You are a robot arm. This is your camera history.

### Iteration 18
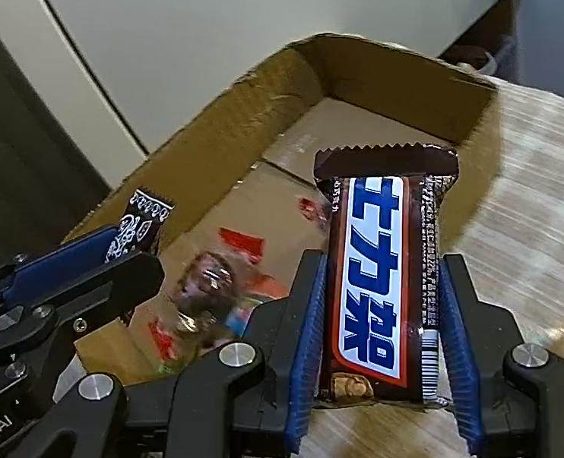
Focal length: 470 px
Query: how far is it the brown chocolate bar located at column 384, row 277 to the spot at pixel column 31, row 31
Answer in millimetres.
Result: 276

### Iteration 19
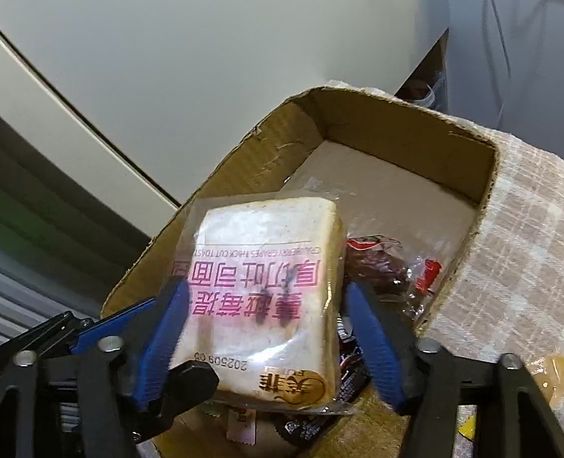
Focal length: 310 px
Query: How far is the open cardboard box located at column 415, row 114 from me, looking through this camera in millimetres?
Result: 180
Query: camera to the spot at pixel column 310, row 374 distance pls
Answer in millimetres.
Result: 113
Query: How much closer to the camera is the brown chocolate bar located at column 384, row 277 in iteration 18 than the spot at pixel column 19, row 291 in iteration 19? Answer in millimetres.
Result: 209
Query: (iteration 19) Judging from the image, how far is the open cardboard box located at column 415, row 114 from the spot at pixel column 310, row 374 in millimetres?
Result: 166
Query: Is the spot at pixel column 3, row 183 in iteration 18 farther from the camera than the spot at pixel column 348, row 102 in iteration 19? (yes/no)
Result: Yes
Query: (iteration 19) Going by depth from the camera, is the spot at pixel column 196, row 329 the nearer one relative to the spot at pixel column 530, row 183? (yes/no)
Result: Yes
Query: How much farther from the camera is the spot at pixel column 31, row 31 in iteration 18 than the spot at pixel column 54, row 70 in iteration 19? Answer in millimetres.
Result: 103
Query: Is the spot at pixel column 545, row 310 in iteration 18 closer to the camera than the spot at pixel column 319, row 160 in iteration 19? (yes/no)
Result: Yes
